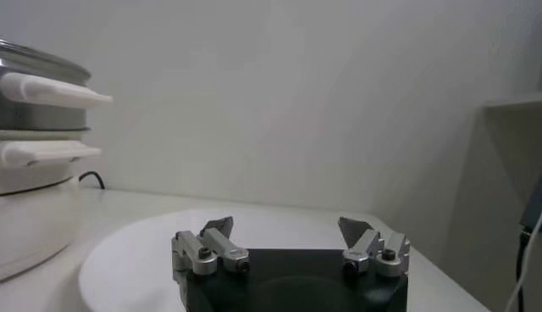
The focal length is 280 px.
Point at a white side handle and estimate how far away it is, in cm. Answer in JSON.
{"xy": [29, 89], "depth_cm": 23.4}
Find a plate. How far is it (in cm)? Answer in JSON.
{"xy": [127, 283], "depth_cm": 25.9}
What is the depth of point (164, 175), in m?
0.63
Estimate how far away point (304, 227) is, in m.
0.49
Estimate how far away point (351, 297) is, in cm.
12.4
